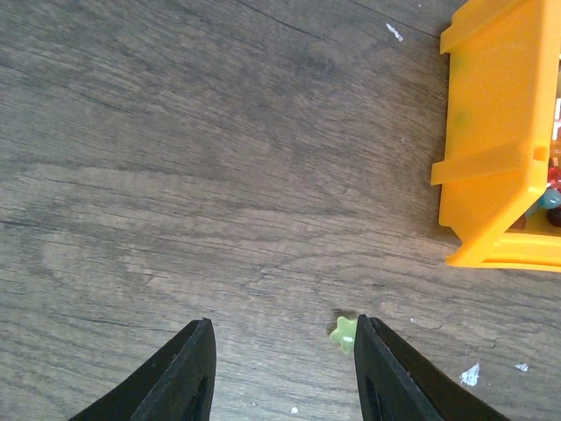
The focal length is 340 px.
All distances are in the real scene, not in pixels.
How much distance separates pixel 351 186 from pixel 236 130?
0.079 meters

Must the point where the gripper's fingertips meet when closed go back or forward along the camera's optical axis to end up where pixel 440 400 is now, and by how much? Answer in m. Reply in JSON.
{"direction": "back", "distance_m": 0.042}

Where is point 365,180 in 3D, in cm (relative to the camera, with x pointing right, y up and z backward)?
(5.2, 2.1, -21.8)

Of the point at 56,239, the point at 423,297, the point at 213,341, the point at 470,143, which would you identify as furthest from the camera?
the point at 423,297

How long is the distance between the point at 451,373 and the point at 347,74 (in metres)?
0.208

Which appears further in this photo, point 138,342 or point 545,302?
point 545,302

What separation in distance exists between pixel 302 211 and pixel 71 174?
12.9 cm

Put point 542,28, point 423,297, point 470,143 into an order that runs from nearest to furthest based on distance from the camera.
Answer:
point 542,28 < point 470,143 < point 423,297

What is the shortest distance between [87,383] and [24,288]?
5.9 cm

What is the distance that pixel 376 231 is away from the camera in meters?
0.218

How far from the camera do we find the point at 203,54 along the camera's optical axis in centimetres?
19.9

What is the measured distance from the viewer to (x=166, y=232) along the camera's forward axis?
190 millimetres

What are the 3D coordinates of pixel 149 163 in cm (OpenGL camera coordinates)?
(-7.5, 2.8, -19.0)

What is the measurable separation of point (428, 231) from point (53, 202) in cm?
22.2

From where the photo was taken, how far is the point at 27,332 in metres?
0.173

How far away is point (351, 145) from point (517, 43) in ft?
0.320

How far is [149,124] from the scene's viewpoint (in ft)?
0.625

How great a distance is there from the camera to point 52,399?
0.174m

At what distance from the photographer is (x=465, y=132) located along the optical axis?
0.209 meters

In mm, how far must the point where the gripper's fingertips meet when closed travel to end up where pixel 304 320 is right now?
114

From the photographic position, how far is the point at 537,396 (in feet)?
0.787

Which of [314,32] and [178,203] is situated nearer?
[178,203]

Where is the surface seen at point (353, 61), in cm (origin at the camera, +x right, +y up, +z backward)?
(4.5, 9.7, -22.0)

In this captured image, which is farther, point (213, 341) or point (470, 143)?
point (470, 143)

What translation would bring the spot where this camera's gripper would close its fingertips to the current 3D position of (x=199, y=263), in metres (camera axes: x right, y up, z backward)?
(-0.048, 0.007, -0.098)

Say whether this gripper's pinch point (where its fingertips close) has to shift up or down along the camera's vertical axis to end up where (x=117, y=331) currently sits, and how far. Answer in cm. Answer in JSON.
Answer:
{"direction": "down", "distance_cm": 2.8}

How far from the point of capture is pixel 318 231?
0.209 meters
